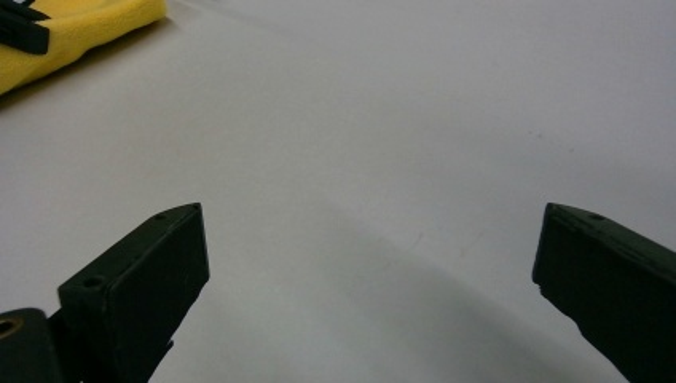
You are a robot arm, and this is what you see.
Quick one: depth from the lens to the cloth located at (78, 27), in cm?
I'd say 28.3 cm.
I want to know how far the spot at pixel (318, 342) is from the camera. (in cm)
Looks like 13.4 cm.
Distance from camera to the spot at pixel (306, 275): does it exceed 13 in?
nope
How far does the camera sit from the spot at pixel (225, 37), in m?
Approximately 0.290 m.
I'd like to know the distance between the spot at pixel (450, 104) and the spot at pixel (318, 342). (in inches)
Around 5.5 in.
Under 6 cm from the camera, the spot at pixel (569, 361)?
nope
